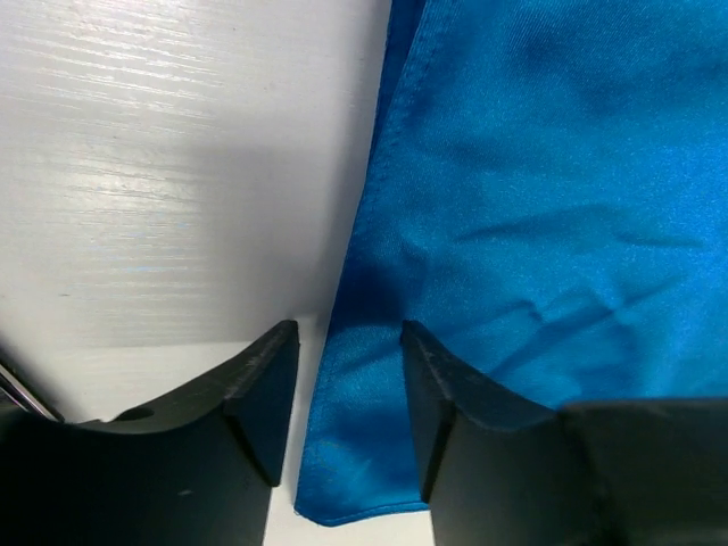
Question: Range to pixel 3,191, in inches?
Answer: 4.4 inches.

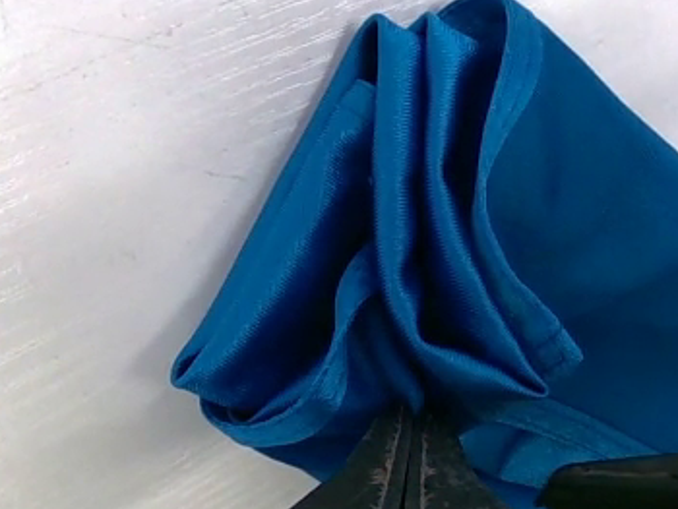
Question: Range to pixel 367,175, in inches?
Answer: 5.6 inches.

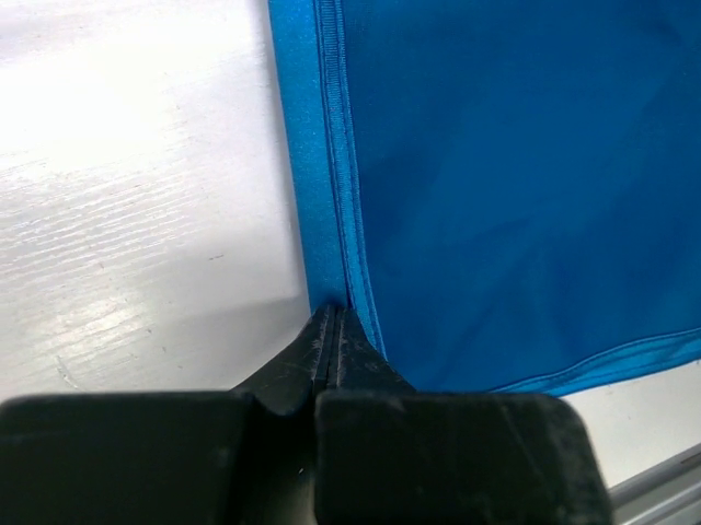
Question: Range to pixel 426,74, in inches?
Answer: 5.6 inches.

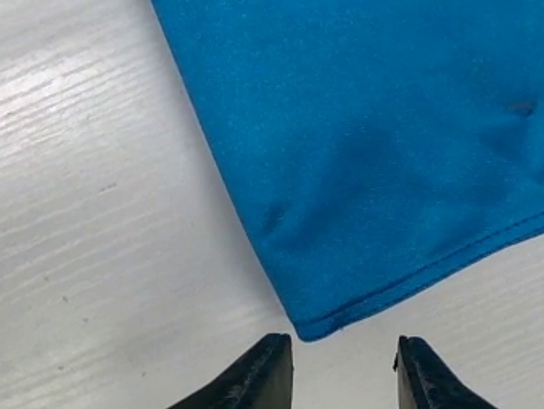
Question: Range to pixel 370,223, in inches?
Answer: 8.1 inches.

